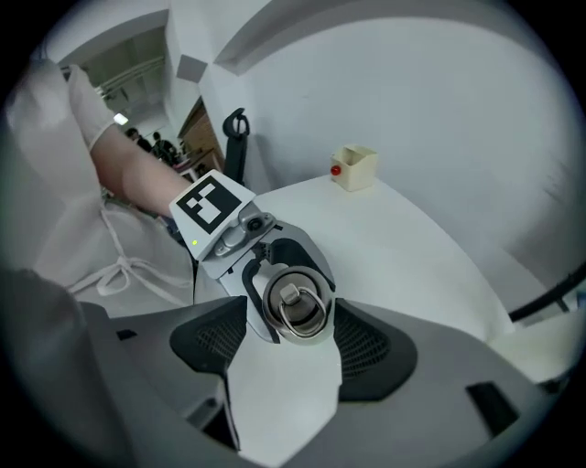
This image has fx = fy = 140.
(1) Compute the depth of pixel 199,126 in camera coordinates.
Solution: ~182.9 cm
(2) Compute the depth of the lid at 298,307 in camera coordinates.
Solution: ~9.3 cm
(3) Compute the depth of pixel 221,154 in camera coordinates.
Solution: ~199.9 cm
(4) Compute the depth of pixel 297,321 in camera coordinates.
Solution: ~9.0 cm
